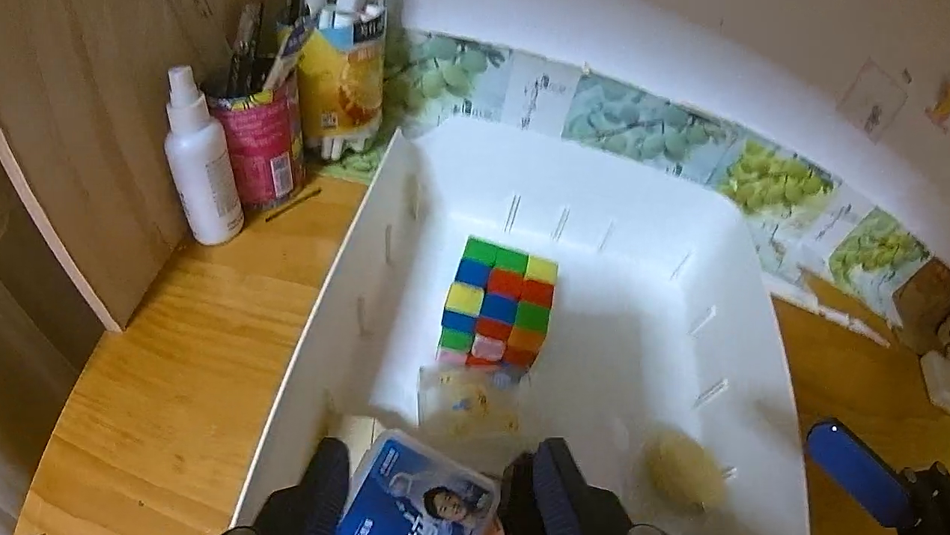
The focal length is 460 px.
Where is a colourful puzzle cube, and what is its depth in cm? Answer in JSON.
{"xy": [501, 292], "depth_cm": 23.9}
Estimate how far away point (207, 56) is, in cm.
24.7
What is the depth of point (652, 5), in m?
0.268
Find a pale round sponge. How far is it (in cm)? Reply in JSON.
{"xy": [680, 464], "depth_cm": 22.3}
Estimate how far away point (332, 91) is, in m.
0.305
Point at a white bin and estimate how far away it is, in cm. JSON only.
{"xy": [663, 329], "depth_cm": 30.9}
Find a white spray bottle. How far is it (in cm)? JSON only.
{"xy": [198, 156], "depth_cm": 24.5}
